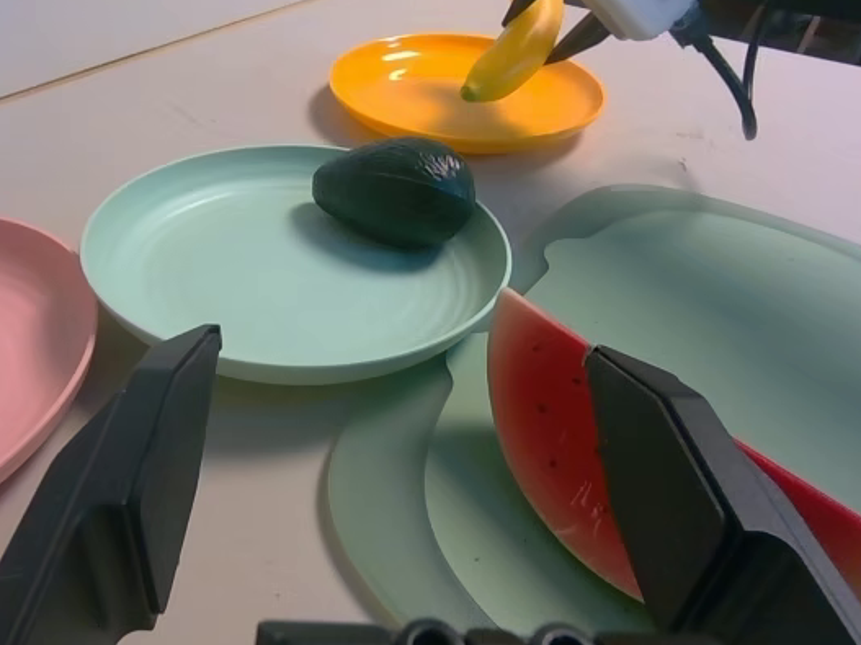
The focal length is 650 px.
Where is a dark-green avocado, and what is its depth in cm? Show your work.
Position in the image: (394, 191)
Endpoints: (312, 193), (474, 193)
Apparent size = 474 - 312 = 162 px
Physical size ≈ 8.2 cm
Distance = focal length · physical size / apparent size = 650 · 8.2 / 162 = 32.9 cm
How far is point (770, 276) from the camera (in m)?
0.309
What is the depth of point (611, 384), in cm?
11.4
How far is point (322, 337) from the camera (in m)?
0.266
